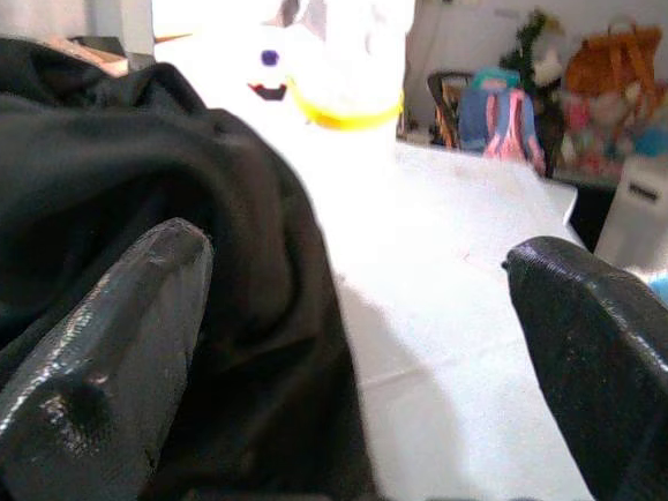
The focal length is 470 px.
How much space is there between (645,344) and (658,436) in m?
0.011

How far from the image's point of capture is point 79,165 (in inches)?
4.59

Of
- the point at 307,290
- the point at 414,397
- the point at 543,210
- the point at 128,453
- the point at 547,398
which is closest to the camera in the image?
the point at 128,453

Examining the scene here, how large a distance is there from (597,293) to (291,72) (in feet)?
3.505

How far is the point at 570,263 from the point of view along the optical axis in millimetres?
84

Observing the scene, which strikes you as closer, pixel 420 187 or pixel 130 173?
pixel 130 173

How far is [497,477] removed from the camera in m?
0.206

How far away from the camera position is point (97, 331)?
0.063 meters

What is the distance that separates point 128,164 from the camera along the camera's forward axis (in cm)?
11.5

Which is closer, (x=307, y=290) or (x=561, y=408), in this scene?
(x=561, y=408)

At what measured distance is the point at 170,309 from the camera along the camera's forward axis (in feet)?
0.251

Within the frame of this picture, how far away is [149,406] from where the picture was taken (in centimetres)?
7.1

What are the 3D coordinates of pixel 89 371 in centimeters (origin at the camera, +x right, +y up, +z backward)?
(-3.1, -1.5, -5.8)

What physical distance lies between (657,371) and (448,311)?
25.3 cm

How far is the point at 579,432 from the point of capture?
0.078 metres

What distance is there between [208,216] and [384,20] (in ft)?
3.356

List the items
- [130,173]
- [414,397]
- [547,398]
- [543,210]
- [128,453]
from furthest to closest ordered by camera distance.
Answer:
[543,210], [414,397], [130,173], [547,398], [128,453]

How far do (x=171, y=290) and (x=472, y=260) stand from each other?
1.079ft

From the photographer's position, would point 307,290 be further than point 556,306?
Yes

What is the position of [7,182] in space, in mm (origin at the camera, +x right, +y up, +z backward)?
(-85, 18, -120)

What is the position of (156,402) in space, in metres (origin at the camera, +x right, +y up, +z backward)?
(-0.028, -0.024, -0.073)

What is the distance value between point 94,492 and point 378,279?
284 millimetres

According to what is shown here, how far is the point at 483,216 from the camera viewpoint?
1.489ft
